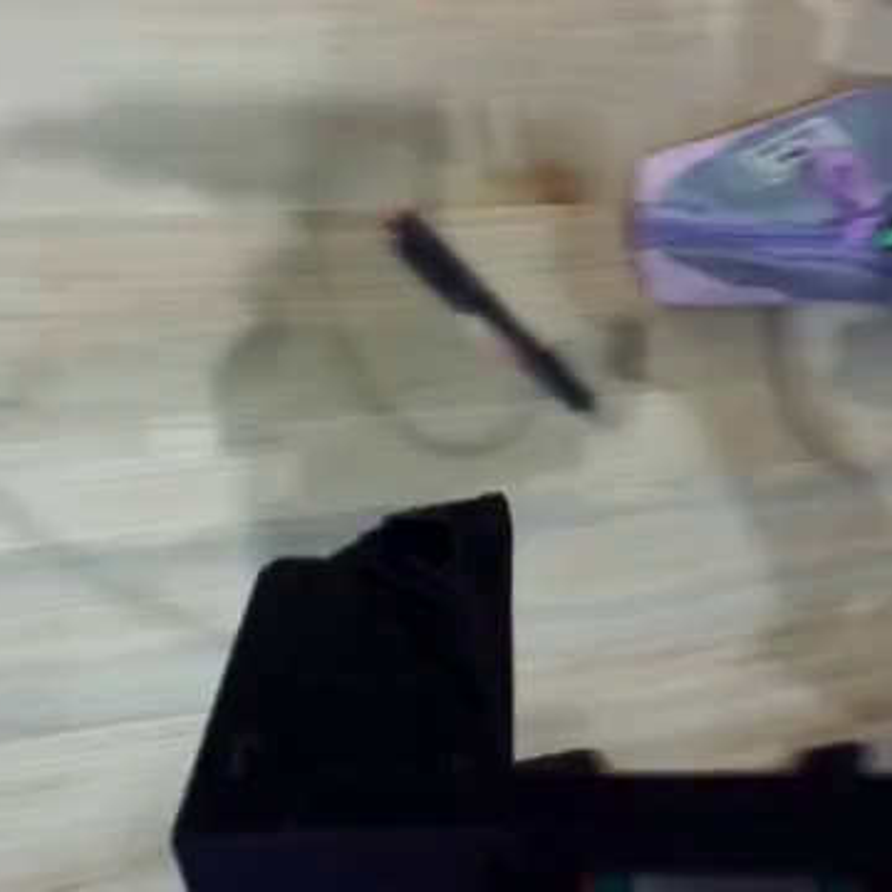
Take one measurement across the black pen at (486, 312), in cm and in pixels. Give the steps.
Real size ≈ 12.9 cm
Edge pixels: (390, 216), (586, 413)
Size in pixels = √((586 - 390)² + (413 - 216)²) = 278 px
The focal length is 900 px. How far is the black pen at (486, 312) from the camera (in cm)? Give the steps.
Distance = focal length × real size / size in pixels = 900 × 12.9 / 278 = 41.8 cm
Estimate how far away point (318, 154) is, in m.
0.381
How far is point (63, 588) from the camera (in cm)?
39.5
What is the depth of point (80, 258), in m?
0.366
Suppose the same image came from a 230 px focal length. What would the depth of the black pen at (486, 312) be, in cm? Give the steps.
Distance = focal length × real size / size in pixels = 230 × 12.9 / 278 = 10.7 cm
